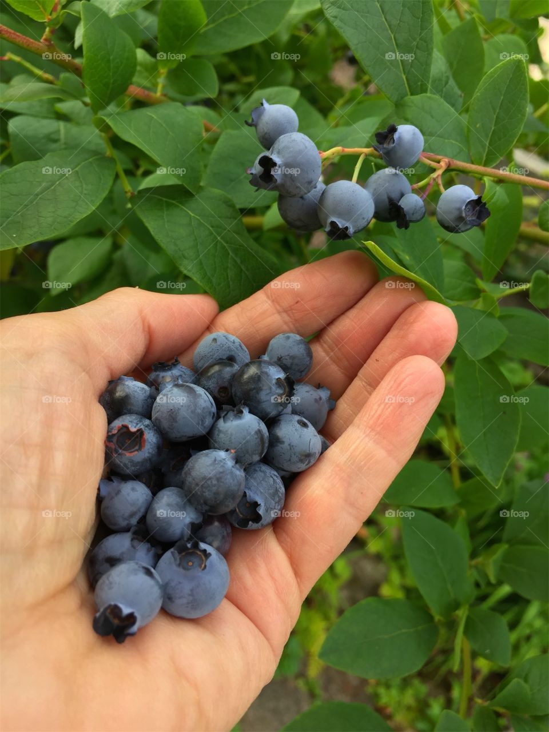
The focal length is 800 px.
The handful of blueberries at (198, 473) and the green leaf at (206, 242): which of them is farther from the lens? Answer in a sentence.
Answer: Between the handful of blueberries at (198, 473) and the green leaf at (206, 242), the object deeper in the scene is the green leaf.
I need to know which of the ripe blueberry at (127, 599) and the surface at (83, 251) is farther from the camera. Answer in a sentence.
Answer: Between the ripe blueberry at (127, 599) and the surface at (83, 251), the greater distance from the camera belongs to the surface at (83, 251).
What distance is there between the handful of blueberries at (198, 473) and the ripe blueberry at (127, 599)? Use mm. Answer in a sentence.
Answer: The ripe blueberry at (127, 599) lies at a distance from the handful of blueberries at (198, 473) of about 29 mm.
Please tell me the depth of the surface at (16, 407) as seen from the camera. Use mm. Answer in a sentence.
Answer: The surface at (16, 407) is at a depth of 171 mm.
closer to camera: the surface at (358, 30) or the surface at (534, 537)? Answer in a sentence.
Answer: Of the surface at (358, 30) and the surface at (534, 537), the one in front from the camera's view is the surface at (358, 30).
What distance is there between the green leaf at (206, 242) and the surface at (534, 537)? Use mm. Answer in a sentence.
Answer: distance from the green leaf at (206, 242) to the surface at (534, 537) is roughly 123 mm
